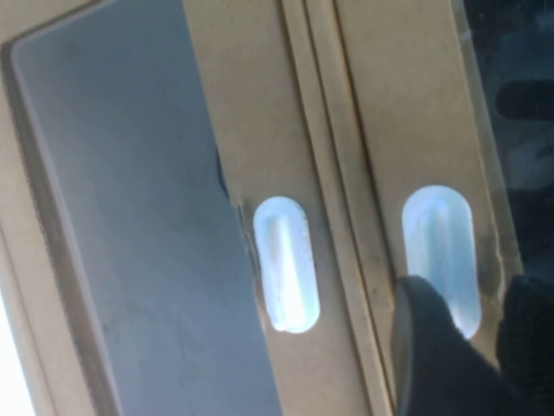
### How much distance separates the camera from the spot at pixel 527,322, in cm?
Roughly 10.5 cm.

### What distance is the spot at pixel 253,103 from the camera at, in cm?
That's 14.4 cm.

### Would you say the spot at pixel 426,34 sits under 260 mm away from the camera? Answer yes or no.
yes

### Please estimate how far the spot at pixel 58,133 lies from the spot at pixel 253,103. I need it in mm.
I get 80 mm.

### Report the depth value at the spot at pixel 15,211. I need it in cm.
It's roughly 19.1 cm from the lens.

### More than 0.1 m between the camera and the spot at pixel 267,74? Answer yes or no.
yes

